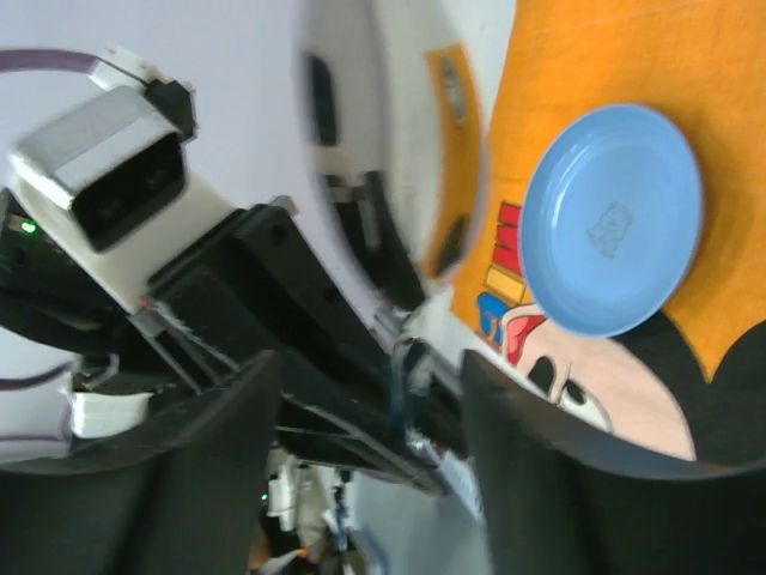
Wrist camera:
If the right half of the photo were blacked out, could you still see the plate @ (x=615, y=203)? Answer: no
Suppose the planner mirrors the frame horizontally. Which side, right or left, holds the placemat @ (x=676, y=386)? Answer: left
